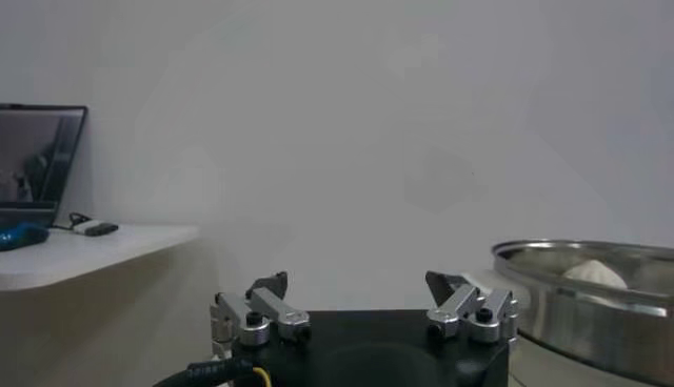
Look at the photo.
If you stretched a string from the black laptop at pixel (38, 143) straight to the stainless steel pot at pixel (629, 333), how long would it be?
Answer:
0.920 m
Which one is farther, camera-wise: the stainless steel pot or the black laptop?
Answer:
the black laptop
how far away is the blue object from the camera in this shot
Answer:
0.435 m
